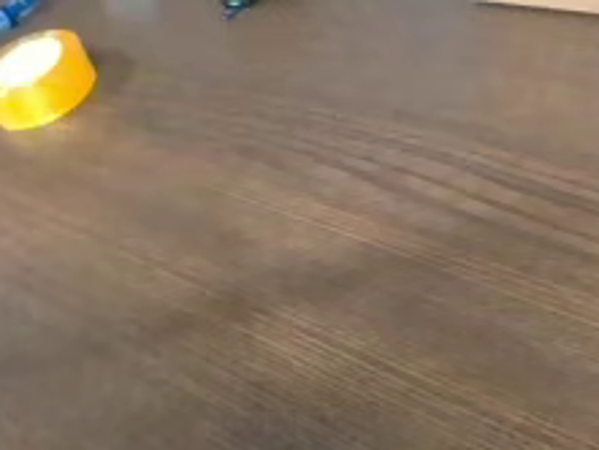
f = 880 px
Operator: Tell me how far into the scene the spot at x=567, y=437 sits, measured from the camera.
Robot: 9.5 inches
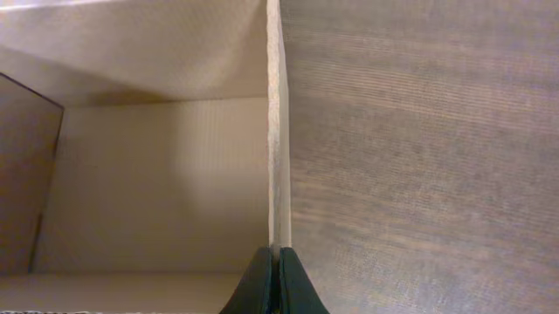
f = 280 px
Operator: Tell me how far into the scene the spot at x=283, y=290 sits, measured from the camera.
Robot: 2.6 inches
